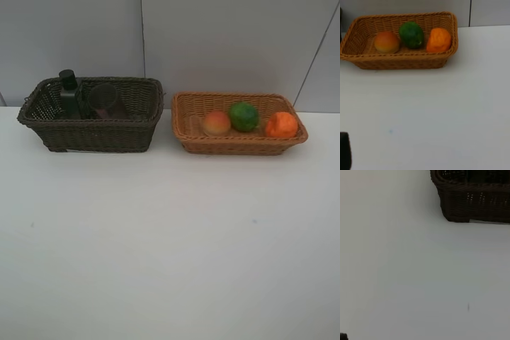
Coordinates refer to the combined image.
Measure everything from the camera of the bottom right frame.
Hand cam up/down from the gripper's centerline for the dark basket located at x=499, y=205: up
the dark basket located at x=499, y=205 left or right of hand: right
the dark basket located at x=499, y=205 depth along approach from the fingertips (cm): 37.4
